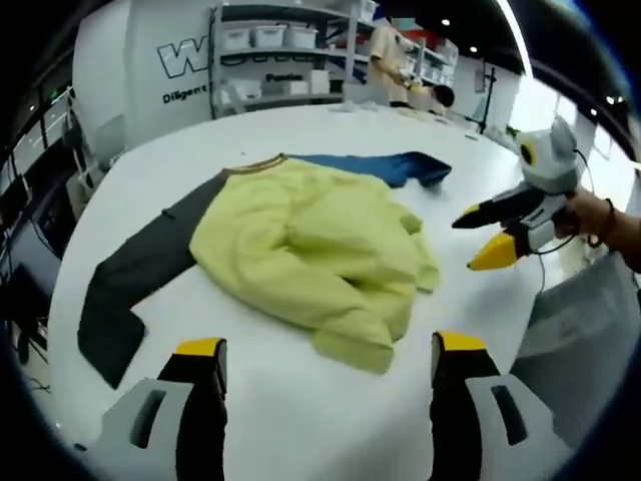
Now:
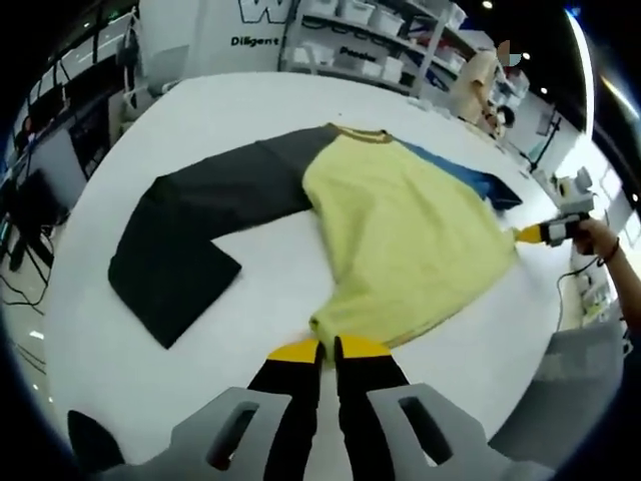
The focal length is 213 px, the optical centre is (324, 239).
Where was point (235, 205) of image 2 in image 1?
[143, 277]
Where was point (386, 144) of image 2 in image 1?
[278, 167]
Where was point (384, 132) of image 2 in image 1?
[281, 155]
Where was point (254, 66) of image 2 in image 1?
[190, 119]
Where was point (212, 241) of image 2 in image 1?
[131, 308]
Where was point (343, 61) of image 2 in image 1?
[270, 89]
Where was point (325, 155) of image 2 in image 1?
[213, 206]
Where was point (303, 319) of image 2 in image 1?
hidden
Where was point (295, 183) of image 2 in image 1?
[184, 243]
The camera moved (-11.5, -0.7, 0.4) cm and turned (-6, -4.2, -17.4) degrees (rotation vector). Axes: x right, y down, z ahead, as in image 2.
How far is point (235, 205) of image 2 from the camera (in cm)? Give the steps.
In image 1: (143, 277)
Lens distortion: too large to triangulate
Depth by eye ≈ 19.0 cm
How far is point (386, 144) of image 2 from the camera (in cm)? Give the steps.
In image 1: (278, 167)
Lens distortion: too large to triangulate
Depth by eye ≈ 33.8 cm
